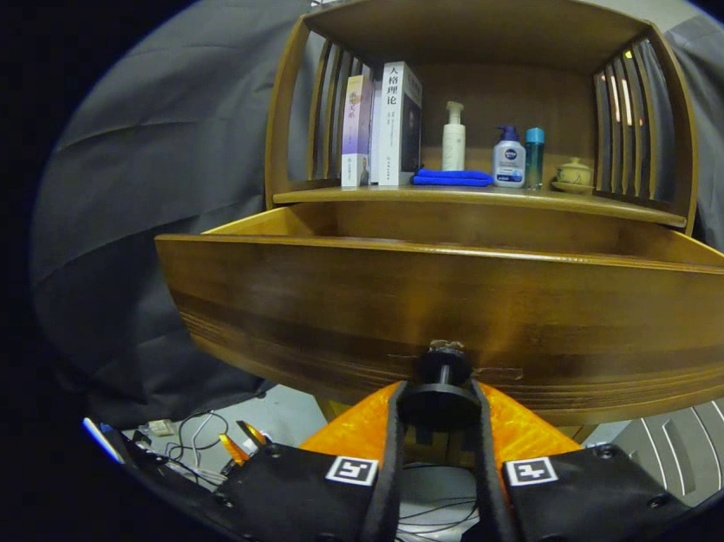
Query: Which has the larger distance to the camera, point x=617, y=299 or the blue cloth near x=452, y=177?
A) point x=617, y=299
B) the blue cloth near x=452, y=177
Result: B)
Query: How far would I have to move to get from point x=672, y=190 to the worktop near x=482, y=198 in a straight line?
A) 25.4 cm
B) 9.6 cm
C) 15.6 cm
Result: A)
Query: Estimate the distance from the camera to the worktop near x=482, y=198.
A) 26.1 cm
B) 54.7 cm
Result: A)
Query: What's the depth to the drawer near x=473, y=314?
A) 24.3 cm
B) 12.9 cm
Result: B)
Query: Checking: how far is point x=538, y=117 from my camera right now?
A) 62.2 cm
B) 43.3 cm
Result: B)
Query: checking depth order, point x=649, y=352 or point x=311, y=168 nearer the camera?
A) point x=649, y=352
B) point x=311, y=168
Result: A)
Query: What's the range from the camera to point x=592, y=168?
A) 87.4 cm
B) 41.6 cm
Result: B)
Query: What distance is point x=672, y=190 from the camera at?
A) 16.7 cm
B) 9.8 cm
Result: A)
